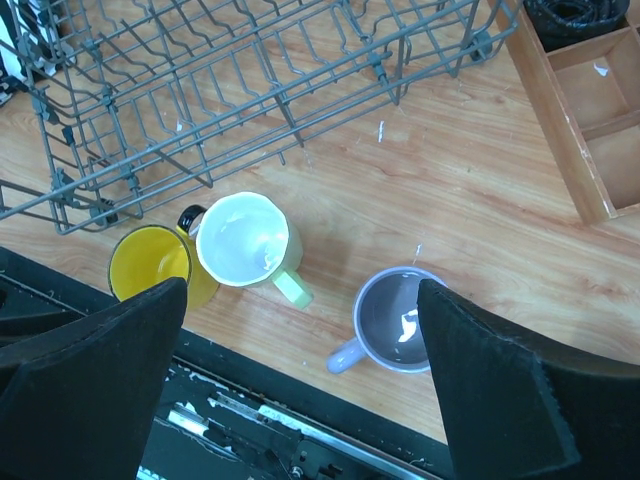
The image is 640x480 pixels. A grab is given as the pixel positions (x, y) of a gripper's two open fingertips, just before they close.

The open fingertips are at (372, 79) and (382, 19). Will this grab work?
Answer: No

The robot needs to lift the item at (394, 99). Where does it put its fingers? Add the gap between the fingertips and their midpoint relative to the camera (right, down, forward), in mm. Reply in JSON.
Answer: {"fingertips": [[358, 55], [410, 101]], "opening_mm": 76, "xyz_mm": [68, -163, 395]}

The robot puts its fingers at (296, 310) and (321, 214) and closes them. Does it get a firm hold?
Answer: No

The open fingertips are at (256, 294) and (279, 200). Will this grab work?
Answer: Yes

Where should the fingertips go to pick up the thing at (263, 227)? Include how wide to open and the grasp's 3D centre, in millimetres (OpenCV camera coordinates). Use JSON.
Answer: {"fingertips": [[251, 294], [282, 202]], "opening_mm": 90, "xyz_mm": [-46, 10, 361]}

